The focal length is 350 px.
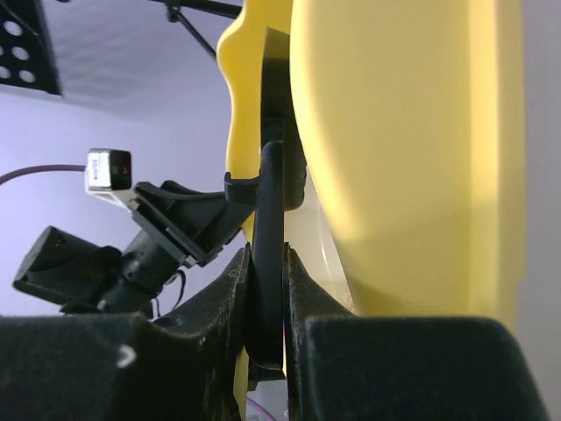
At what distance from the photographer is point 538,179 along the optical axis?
18.2cm

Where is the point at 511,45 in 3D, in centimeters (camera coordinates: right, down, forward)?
(7.6, -5.5, 11.2)

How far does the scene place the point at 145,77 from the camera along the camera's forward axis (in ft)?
2.58

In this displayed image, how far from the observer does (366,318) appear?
35mm

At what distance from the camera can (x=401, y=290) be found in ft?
0.38

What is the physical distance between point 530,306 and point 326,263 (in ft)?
0.70

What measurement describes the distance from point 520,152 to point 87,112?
840mm

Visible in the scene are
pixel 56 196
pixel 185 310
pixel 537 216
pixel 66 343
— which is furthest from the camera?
pixel 56 196

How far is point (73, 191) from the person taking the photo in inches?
28.96

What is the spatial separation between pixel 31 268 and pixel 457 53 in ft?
1.19

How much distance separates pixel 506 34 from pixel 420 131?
42 mm

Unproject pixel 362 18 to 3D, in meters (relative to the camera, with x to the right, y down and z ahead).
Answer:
(0.028, -0.068, 0.120)

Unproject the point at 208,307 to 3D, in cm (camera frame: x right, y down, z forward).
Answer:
(-1.9, 2.4, 8.7)

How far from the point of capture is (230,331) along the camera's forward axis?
0.264 feet

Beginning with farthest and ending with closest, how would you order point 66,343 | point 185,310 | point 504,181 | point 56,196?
point 56,196 → point 504,181 → point 185,310 → point 66,343

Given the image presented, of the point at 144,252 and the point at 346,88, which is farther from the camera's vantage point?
the point at 144,252

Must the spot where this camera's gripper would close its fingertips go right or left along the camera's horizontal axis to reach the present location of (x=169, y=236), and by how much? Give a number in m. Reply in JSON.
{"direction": "left", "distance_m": 0.104}

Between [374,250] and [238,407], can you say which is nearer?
[238,407]

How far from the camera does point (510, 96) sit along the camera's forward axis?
0.11 m

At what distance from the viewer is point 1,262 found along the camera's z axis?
69.5 cm

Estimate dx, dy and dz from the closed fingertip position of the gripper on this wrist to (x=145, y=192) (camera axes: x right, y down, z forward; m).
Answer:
(-0.129, -0.039, 0.187)

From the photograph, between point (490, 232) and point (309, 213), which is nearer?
point (490, 232)

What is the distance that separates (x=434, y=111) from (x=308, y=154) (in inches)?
1.77

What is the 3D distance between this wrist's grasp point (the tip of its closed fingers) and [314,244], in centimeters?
23.1

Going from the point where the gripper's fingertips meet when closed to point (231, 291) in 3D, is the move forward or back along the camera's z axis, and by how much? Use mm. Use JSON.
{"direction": "back", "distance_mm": 50}

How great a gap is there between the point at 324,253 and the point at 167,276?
0.17 meters

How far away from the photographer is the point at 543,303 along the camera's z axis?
17.7 centimetres
